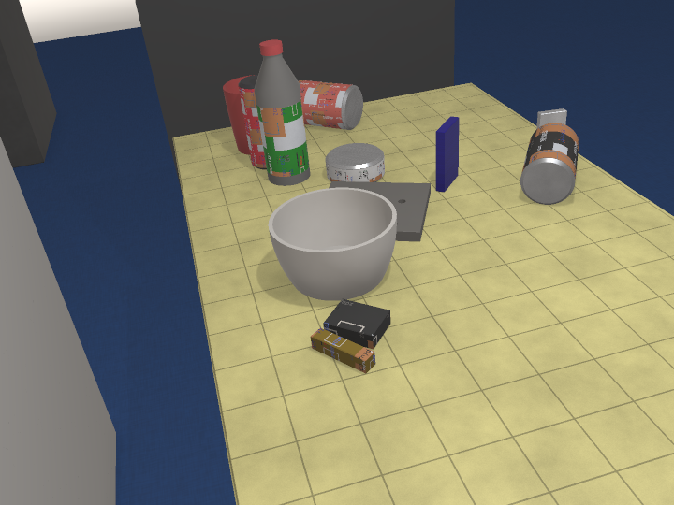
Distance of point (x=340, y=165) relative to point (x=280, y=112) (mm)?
110
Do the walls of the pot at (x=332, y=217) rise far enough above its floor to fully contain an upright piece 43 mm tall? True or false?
True
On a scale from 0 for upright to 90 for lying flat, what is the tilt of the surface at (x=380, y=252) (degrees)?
6
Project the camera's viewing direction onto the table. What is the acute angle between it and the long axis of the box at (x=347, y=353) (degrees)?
49
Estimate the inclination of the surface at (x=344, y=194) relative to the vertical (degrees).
3
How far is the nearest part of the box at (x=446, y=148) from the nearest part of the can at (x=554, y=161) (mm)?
91
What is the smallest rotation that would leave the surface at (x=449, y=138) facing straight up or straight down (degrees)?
90
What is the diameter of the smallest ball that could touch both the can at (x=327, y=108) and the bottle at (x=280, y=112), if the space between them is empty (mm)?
124
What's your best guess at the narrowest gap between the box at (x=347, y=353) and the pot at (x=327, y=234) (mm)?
56
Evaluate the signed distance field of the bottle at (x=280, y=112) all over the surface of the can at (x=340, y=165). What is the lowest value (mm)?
27
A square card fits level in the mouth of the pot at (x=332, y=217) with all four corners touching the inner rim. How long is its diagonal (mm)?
131
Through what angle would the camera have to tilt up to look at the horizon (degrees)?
33
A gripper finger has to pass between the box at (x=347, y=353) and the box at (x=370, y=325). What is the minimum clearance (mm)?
6
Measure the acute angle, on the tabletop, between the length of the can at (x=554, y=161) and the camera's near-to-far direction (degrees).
23
